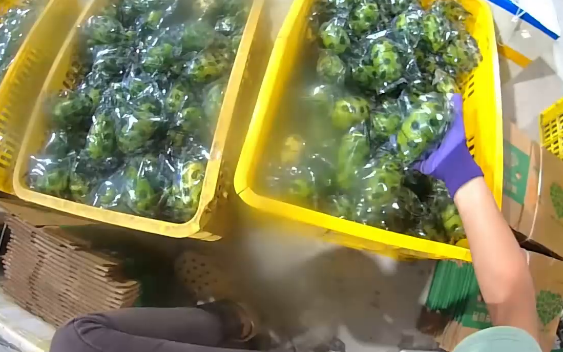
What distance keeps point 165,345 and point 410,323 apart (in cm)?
56.6

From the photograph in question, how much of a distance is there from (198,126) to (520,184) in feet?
2.227

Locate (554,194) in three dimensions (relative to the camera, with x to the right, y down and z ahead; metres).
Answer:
(0.656, 0.041, 0.546)

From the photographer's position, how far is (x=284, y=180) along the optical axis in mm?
464

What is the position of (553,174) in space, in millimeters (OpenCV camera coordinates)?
(668, -6, 562)

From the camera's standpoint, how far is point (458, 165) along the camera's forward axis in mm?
378

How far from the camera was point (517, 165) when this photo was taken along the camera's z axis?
0.565m

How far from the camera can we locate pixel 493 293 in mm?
289

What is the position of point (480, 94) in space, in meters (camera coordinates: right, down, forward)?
(0.391, -0.165, 0.519)

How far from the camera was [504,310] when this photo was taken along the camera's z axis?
0.870 feet

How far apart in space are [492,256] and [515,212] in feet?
1.144

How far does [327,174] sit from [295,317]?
0.362 meters

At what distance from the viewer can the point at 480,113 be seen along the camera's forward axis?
19.87 inches

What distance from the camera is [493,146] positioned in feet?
1.485

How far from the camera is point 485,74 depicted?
1.669ft

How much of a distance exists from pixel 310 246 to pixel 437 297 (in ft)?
1.069

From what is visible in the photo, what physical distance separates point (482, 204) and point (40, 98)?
74.0cm

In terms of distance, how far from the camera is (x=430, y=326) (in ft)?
1.966
